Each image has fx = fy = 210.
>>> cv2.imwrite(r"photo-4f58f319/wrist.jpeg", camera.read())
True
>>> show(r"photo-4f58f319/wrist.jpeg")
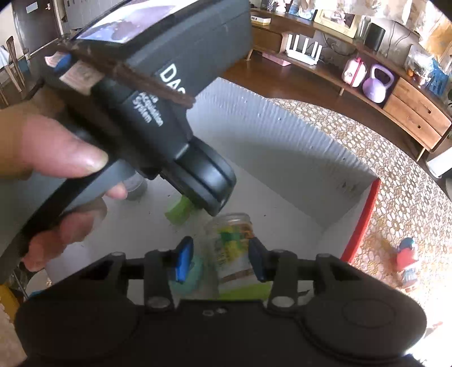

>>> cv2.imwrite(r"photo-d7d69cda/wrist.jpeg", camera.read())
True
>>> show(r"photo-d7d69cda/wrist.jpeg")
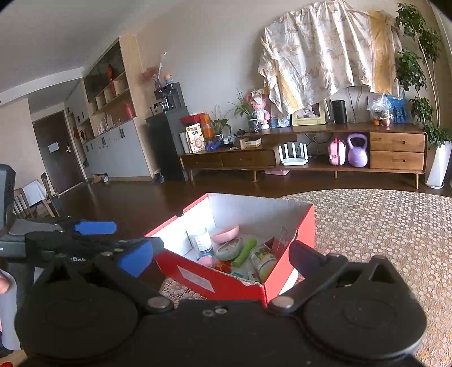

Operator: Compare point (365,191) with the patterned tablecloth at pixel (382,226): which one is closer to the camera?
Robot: the patterned tablecloth at pixel (382,226)
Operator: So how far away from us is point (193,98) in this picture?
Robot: approximately 238.8 cm
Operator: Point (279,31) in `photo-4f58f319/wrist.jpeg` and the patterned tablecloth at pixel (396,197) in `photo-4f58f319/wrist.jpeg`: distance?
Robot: approximately 148.4 cm
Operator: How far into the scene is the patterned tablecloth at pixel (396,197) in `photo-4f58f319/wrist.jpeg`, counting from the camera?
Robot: approximately 25.7 cm
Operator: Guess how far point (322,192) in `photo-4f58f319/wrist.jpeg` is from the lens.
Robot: approximately 19.9 cm
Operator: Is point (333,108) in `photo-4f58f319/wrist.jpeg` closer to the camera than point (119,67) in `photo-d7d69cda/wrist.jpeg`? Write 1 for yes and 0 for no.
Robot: 1
